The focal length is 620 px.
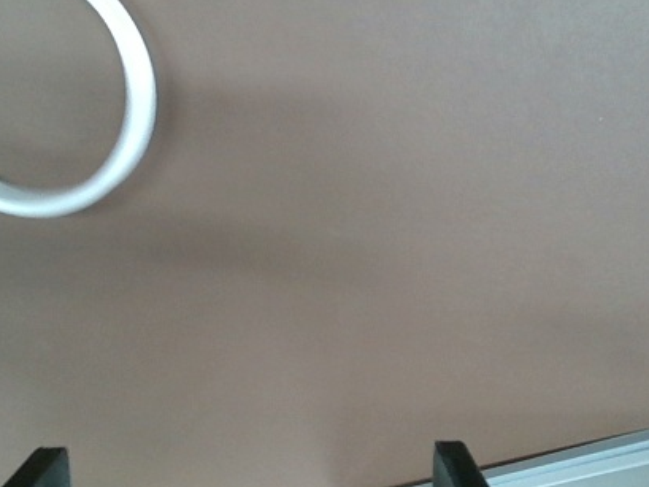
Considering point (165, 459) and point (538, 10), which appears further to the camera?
point (165, 459)

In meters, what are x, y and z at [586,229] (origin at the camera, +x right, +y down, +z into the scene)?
(0.165, -0.009, 0.394)

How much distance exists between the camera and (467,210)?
0.393 metres

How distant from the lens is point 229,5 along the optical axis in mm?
356

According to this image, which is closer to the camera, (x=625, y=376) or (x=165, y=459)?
(x=625, y=376)

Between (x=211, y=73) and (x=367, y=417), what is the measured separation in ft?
0.859

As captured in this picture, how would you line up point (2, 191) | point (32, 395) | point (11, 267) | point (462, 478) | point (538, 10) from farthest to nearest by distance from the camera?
point (32, 395) → point (11, 267) → point (2, 191) → point (538, 10) → point (462, 478)

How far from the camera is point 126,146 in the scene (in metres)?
0.368

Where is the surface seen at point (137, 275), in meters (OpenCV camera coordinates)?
(-0.128, 0.022, 0.416)

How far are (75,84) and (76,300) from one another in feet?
0.491

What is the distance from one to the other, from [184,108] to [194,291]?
0.124 m

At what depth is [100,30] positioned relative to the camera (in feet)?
1.189

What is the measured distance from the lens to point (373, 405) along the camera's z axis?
1.457 ft

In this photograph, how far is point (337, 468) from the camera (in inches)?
18.28

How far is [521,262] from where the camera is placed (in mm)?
403

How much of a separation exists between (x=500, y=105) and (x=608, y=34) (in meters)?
0.070

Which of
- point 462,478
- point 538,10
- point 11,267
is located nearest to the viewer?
point 462,478

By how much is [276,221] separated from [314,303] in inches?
2.49

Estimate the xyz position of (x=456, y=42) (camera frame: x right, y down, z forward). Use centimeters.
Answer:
(7.7, -11.8, 35.9)

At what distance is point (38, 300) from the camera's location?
0.426 meters

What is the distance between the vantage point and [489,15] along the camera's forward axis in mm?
354

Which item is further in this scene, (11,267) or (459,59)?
(11,267)

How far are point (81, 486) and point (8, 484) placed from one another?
0.399 m
